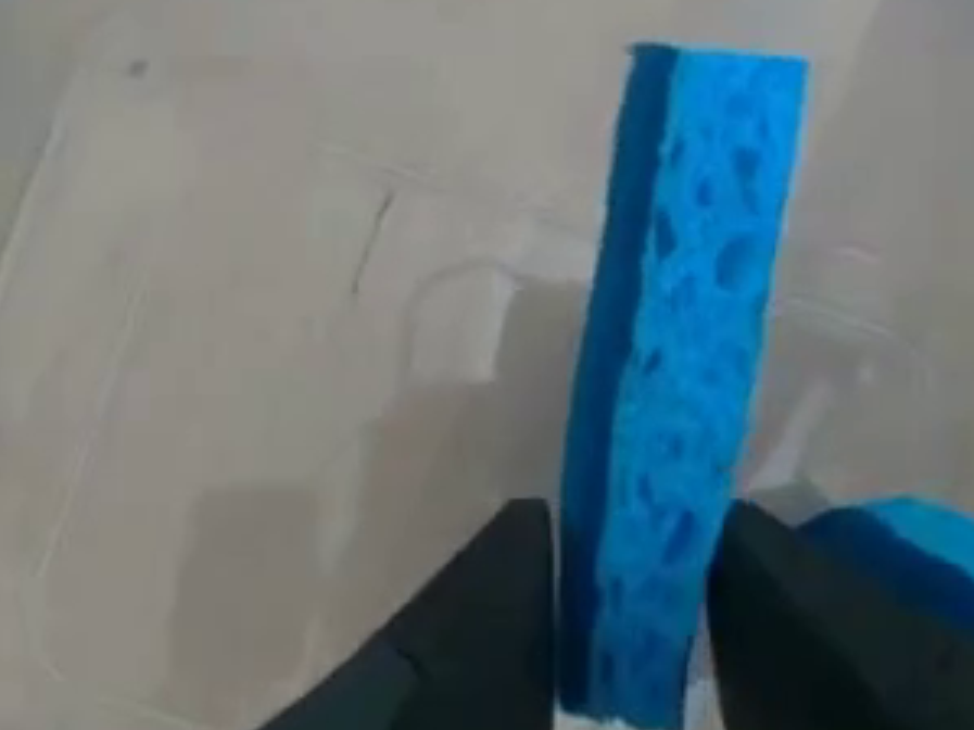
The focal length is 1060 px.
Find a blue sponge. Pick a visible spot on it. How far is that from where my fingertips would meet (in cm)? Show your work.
Where the fingertips would meet: at (613, 562), depth ≈ 10.9 cm
Blue sponge: at (715, 102), depth ≈ 8.5 cm
Forward = object depth − fingertip depth = 8.5 − 10.9 = -2.4 cm
Right of the fingertips ≈ 0.6 cm
Down from the fingertips ≈ -4.1 cm
Straight-line distance = √(forward² + right² + down²) = √((-2.4)² + 0.6² + (-4.1)²) = 4.8 cm
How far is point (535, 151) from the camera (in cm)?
20.4
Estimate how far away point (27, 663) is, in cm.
19.3
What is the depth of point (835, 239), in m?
0.21
